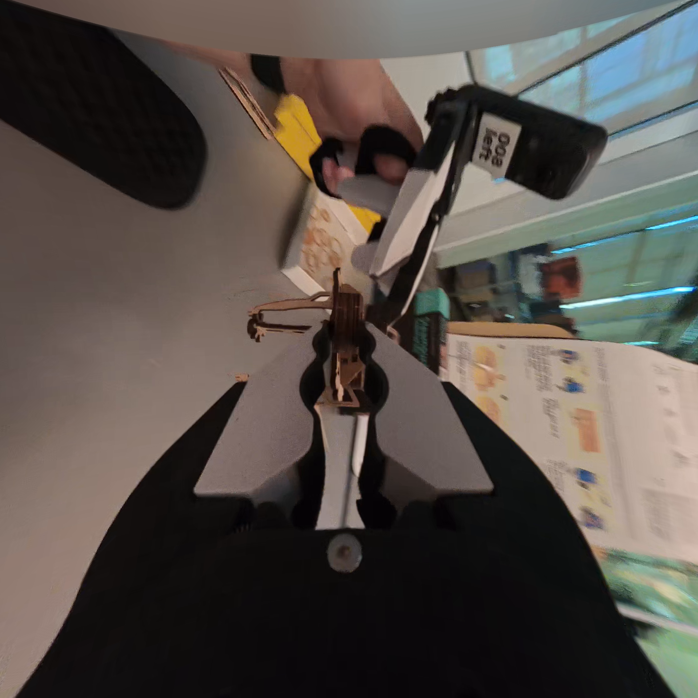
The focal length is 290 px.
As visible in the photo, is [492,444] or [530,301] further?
[530,301]

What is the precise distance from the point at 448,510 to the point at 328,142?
251mm

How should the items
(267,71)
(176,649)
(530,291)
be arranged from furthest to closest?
1. (530,291)
2. (267,71)
3. (176,649)

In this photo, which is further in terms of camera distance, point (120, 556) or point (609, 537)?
point (609, 537)

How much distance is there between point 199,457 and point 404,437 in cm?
5.1

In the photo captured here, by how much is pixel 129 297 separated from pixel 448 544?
0.306m

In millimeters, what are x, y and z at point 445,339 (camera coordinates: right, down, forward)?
(148, -15, 446)

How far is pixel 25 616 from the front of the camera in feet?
0.627

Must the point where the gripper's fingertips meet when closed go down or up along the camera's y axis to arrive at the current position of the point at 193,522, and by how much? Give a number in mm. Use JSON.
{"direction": "down", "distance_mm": 48}

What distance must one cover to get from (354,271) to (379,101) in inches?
14.70

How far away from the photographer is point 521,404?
446mm

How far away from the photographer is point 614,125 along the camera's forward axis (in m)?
2.488

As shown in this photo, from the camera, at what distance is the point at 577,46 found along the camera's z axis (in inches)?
82.02

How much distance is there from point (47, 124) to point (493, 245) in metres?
3.751

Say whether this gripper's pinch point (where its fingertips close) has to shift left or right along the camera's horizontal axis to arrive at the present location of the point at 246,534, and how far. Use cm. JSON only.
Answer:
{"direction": "left", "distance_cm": 1.7}

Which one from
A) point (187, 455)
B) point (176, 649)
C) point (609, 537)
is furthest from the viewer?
point (609, 537)

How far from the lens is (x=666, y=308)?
440.7 centimetres

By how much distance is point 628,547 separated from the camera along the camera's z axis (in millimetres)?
354

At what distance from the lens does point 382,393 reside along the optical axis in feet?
0.309

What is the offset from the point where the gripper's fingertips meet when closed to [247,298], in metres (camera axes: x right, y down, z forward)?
(-0.123, -0.049, 0.208)

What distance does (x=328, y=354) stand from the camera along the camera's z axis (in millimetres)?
130

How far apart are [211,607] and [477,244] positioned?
3831mm

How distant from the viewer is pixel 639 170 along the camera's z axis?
249.9 centimetres

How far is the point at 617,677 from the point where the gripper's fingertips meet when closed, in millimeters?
133

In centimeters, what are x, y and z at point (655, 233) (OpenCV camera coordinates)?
(351.8, -132.0, 336.0)

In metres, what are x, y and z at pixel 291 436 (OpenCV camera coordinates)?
(-0.015, 0.023, 0.076)

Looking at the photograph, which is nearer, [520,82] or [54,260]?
[54,260]
